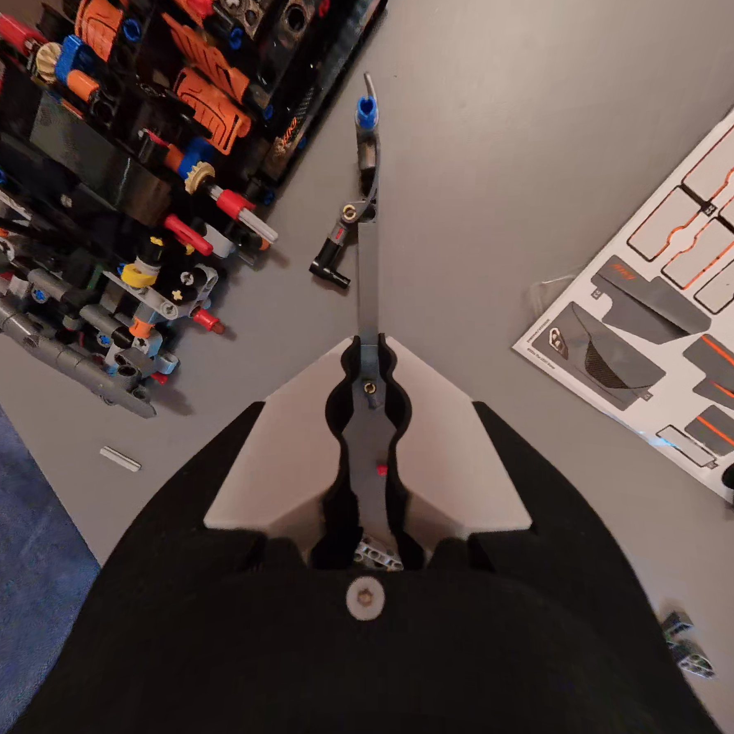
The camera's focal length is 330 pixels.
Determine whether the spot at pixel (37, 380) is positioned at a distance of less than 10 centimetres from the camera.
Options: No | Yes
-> No
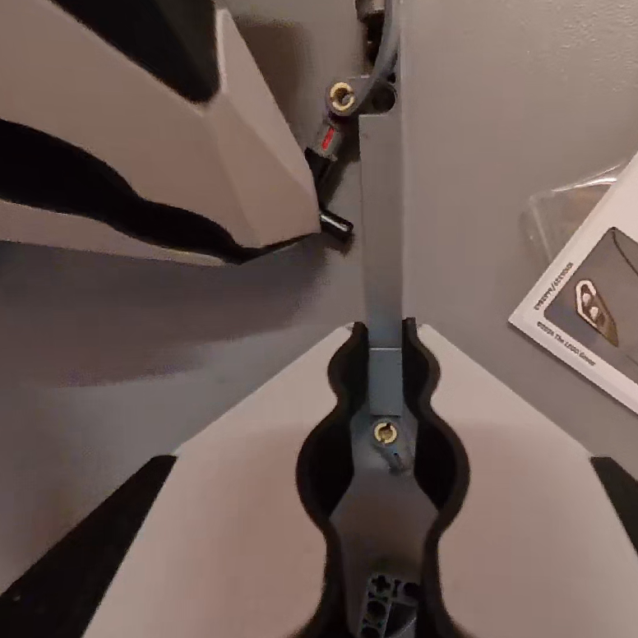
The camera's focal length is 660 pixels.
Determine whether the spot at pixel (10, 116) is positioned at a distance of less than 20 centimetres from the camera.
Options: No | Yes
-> Yes
